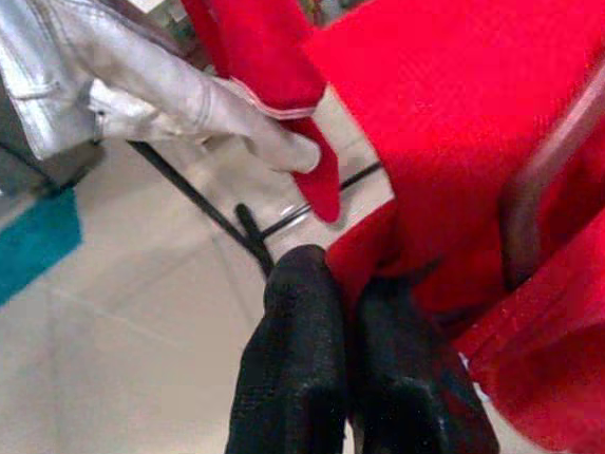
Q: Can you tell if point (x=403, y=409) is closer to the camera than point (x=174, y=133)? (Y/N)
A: Y
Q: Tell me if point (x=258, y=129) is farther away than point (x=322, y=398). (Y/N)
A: Y
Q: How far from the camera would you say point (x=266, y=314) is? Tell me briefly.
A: 2.7 in, roughly.
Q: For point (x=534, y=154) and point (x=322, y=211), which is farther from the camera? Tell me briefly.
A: Looks like point (x=322, y=211).
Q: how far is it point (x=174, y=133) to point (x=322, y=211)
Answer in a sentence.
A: It's about 14.1 in.
